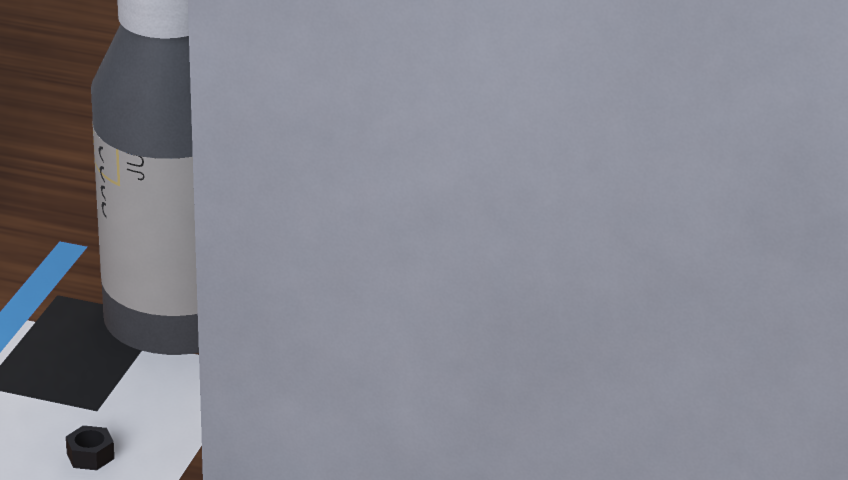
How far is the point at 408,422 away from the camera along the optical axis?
656mm

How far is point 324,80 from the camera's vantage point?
24.13 inches

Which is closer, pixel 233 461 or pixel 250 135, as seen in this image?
pixel 250 135

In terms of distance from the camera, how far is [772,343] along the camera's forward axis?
23.68 inches

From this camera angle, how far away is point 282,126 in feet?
2.048

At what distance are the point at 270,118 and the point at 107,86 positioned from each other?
0.161 metres

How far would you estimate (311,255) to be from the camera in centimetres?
64.1

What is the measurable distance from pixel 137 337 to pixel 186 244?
0.040m

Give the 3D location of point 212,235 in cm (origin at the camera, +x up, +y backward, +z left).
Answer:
(0.1, -65.0, 5.4)

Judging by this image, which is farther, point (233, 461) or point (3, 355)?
point (3, 355)

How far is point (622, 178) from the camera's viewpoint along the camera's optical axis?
59.5 cm

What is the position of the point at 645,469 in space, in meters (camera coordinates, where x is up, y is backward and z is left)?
(-0.057, -0.634, -0.055)

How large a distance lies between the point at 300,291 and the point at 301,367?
0.023 m

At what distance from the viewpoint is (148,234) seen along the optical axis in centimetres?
78.8

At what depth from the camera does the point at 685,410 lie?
621mm

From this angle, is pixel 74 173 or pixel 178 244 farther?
pixel 74 173

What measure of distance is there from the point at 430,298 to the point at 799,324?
94mm
